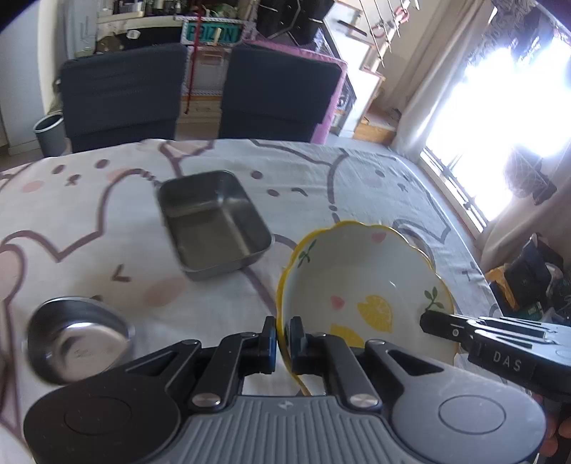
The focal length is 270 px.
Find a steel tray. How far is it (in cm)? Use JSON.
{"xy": [214, 221], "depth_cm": 33.3}
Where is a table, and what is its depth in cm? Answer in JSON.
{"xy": [321, 186], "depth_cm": 43.5}
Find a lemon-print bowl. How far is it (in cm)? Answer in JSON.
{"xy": [360, 286], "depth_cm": 20.1}
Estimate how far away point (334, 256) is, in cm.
19.4
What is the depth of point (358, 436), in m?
0.047
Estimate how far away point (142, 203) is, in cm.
31.6
